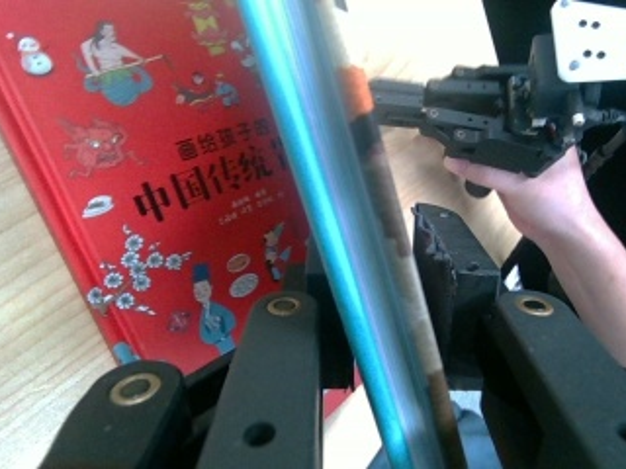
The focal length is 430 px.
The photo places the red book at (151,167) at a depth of 0.19 m.
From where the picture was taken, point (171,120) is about 0.19 m away.
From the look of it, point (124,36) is 0.18 m from the camera.
